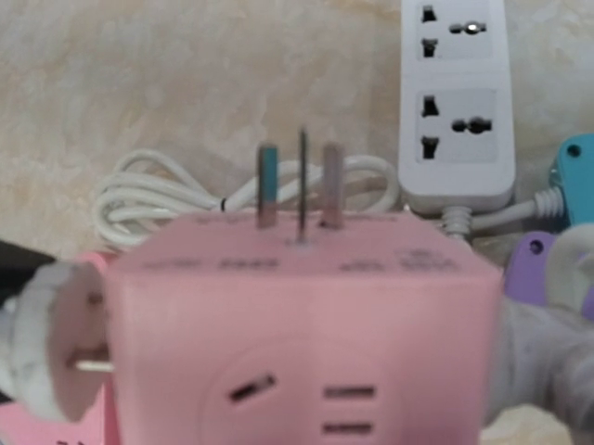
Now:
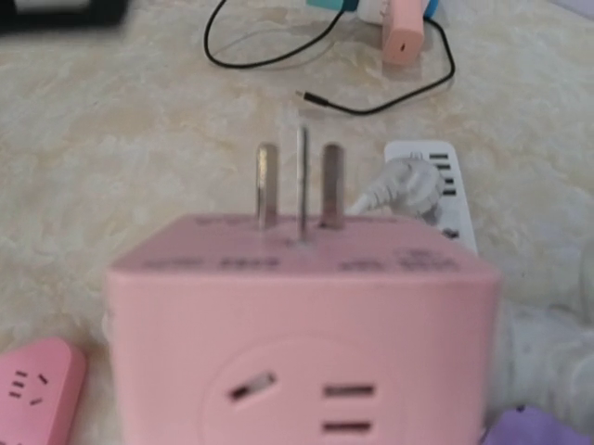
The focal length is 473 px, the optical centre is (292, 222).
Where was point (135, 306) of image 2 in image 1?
moved
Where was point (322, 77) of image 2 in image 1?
out of view
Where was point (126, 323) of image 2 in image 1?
moved
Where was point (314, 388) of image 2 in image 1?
moved
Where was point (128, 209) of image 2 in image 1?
[141, 94]
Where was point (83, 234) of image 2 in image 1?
[102, 134]
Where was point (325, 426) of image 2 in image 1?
moved
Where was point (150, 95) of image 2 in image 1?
out of view
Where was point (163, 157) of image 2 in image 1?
[166, 26]
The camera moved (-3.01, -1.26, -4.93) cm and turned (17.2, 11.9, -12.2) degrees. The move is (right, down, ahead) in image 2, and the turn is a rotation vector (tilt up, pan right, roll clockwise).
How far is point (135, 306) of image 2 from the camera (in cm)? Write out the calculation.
Match in image 1: it moved, so can't triangulate
Depth by eye ~ 6.3 cm
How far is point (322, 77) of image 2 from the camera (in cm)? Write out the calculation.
Match in image 1: out of view, so can't triangulate
Depth by eye ~ 39.4 cm
